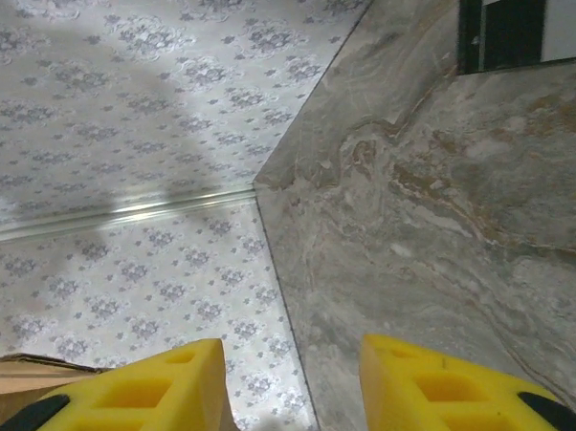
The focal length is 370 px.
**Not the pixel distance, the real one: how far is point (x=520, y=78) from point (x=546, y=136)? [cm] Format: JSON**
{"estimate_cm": 4.5}

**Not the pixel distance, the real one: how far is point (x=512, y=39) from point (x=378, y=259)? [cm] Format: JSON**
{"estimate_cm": 29.2}

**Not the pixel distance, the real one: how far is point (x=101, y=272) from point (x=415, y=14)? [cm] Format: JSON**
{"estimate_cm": 70.2}

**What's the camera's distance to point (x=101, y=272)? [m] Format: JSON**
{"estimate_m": 0.744}

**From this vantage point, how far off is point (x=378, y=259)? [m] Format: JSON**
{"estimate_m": 0.466}

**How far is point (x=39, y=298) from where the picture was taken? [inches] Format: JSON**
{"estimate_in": 27.5}

